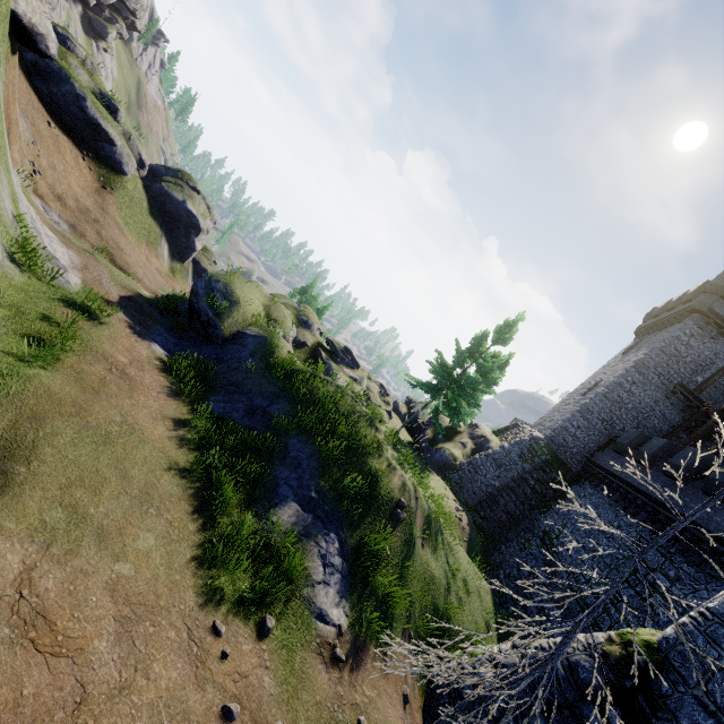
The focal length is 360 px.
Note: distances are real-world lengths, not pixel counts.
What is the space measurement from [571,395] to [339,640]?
33.4m

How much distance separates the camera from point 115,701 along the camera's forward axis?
15.0 ft

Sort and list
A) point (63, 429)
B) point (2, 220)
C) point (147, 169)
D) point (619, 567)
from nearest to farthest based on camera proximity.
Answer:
1. point (63, 429)
2. point (2, 220)
3. point (619, 567)
4. point (147, 169)

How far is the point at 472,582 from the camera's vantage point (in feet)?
50.7

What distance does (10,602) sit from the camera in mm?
4590

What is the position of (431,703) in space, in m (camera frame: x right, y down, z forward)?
(1.84, 9.00, 9.55)

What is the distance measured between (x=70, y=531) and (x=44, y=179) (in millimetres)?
19675

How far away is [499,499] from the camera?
27.2m

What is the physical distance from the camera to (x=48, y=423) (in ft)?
23.3

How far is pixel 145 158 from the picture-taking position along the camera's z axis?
1024 inches

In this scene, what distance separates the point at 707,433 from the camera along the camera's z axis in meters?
24.4

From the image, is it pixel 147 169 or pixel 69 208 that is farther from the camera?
pixel 147 169

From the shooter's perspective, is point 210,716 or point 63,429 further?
point 63,429

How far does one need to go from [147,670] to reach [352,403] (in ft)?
32.0

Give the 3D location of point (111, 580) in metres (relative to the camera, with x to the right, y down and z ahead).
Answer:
(-3.92, 3.42, 5.66)

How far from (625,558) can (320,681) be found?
16.6m

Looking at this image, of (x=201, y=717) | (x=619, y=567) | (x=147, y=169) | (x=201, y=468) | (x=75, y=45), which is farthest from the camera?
(x=147, y=169)

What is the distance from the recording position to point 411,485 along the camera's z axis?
12633mm

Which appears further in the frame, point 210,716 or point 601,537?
point 601,537

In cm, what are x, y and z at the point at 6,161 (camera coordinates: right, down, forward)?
(-1060, -598, 1079)

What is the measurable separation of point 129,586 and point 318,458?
19.1 ft

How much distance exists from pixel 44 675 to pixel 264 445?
6.86 m

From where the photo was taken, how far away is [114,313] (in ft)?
41.4
